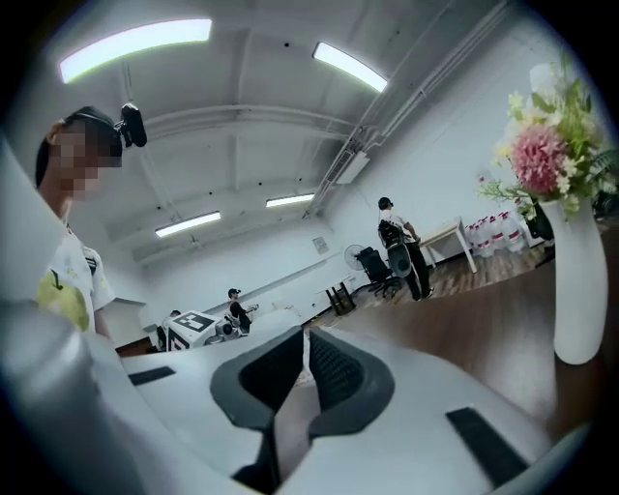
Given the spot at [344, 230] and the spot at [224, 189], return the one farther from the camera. the spot at [344, 230]
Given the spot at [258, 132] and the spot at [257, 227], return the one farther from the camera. the spot at [257, 227]
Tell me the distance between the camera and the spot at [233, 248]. roughly 3.42 m
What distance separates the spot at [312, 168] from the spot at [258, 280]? roughly 2.98 m
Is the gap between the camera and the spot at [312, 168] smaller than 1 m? no
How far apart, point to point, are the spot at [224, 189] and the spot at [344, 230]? roughly 3.28 m
